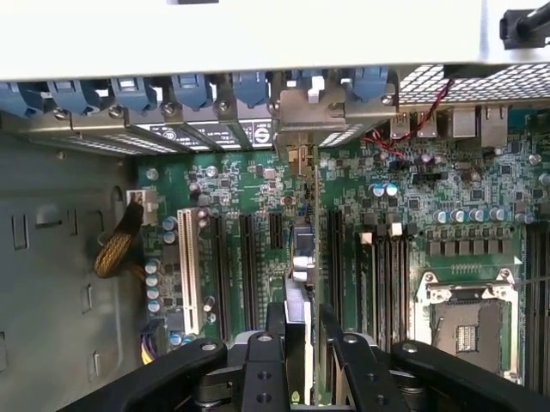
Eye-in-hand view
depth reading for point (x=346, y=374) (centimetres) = 8.5
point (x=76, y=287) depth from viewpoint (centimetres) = 17.2
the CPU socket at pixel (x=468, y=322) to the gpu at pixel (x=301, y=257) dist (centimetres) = 17.1
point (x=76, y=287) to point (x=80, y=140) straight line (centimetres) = 7.8
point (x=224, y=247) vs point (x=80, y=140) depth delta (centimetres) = 9.5
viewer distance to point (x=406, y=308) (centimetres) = 24.1
